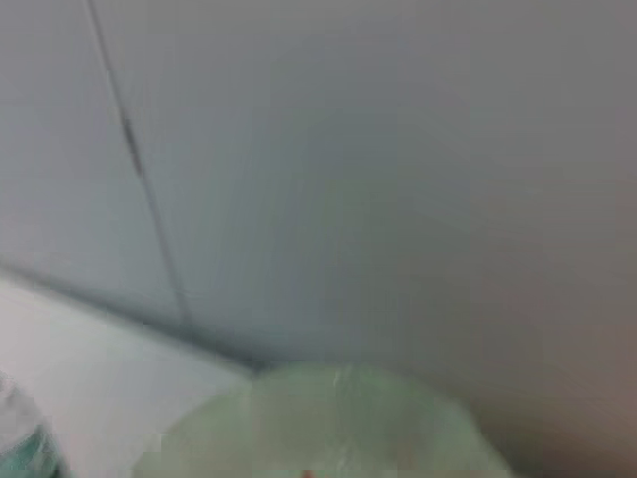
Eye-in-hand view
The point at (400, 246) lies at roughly 41.8 centimeters from the camera.
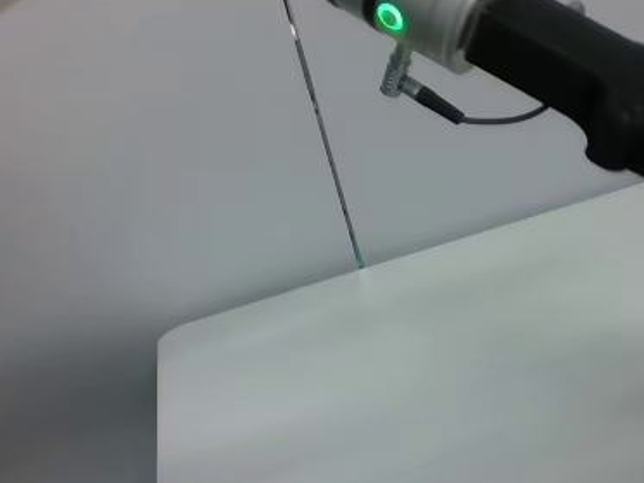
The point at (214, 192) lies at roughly 92.4 centimeters from the camera.
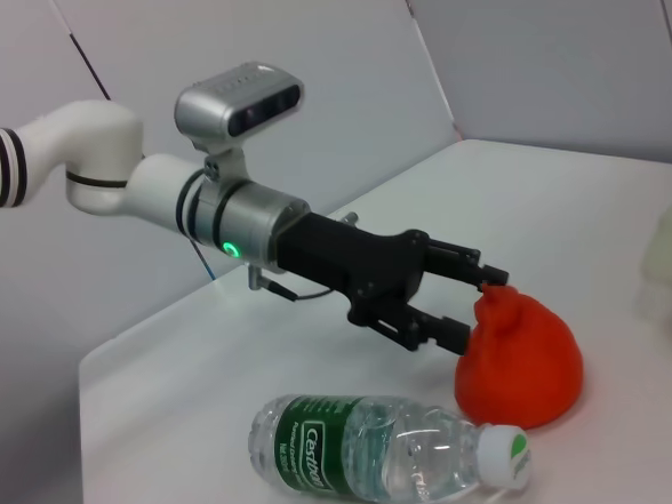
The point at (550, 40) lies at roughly 72.3 centimeters from the camera.
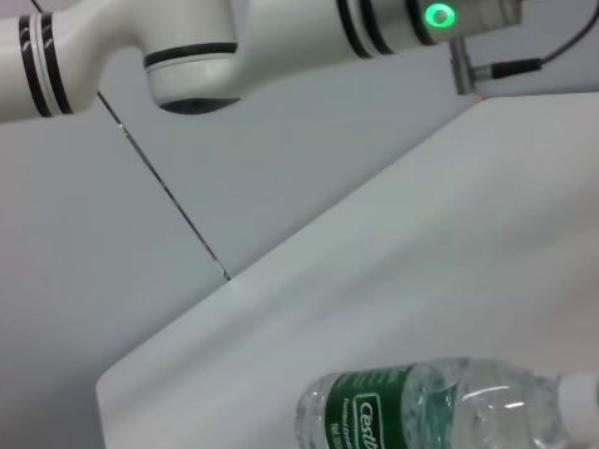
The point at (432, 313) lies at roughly 58.6 centimeters from the camera.
